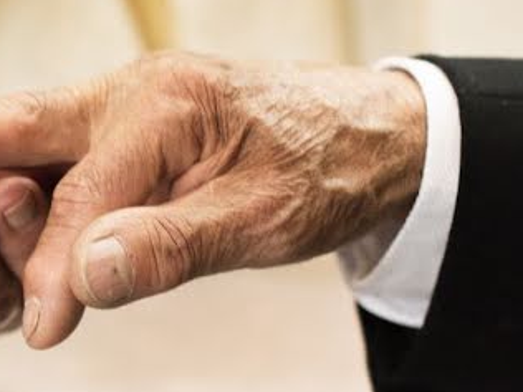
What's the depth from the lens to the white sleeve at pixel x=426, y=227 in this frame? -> It's about 69.2 centimetres away.
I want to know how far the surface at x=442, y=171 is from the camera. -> The depth is 68.3 centimetres.
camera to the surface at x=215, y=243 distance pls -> Close to 65.3 centimetres.
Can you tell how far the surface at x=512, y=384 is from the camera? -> Roughly 70.9 centimetres.
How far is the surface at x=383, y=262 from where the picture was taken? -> Somewhere near 70.3 centimetres.
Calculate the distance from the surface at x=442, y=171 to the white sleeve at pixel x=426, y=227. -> The distance is about 1.9 centimetres.
